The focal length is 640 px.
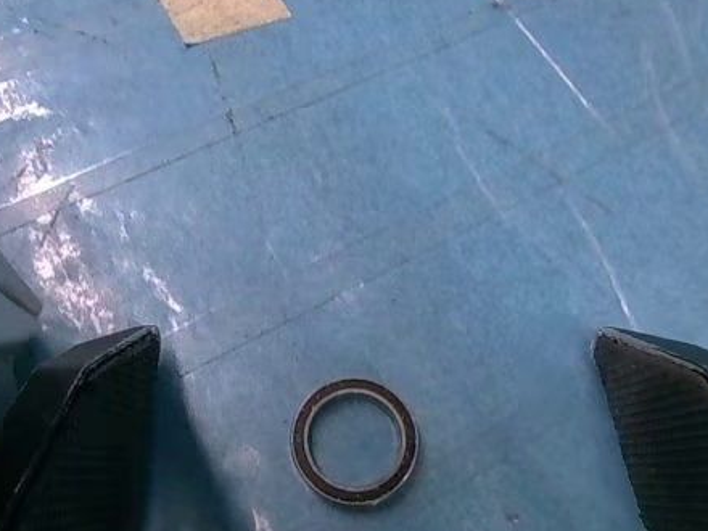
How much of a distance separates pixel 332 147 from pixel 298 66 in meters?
0.022

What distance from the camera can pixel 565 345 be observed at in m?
0.114

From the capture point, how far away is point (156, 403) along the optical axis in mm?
98

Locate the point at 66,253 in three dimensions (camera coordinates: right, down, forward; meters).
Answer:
(-0.052, -0.002, 0.111)

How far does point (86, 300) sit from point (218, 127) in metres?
0.043

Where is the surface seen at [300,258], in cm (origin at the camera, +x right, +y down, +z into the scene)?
(-1.0, -0.1, 11.6)

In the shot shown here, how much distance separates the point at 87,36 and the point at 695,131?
0.131m

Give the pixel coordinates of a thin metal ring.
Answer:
[354,441]

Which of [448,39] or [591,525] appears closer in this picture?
[591,525]

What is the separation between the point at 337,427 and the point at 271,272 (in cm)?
3.0

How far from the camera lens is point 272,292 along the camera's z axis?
0.112 meters

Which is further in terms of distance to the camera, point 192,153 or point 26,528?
point 192,153

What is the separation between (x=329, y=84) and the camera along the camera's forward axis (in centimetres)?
13.5

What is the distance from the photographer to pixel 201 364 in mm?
105

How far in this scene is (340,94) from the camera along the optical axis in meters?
0.134

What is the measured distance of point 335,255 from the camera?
0.117 metres

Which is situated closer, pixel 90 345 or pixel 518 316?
pixel 90 345

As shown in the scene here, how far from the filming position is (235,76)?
133mm
